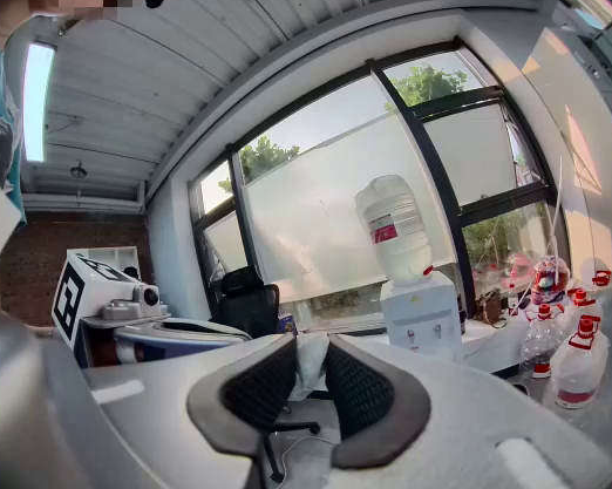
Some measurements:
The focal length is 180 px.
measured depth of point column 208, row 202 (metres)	2.20
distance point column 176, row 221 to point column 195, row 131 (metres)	1.11
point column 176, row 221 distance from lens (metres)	1.99
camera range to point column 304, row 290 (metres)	1.55
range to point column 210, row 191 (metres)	2.16
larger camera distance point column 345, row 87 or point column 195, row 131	point column 195, row 131
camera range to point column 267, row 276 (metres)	1.73
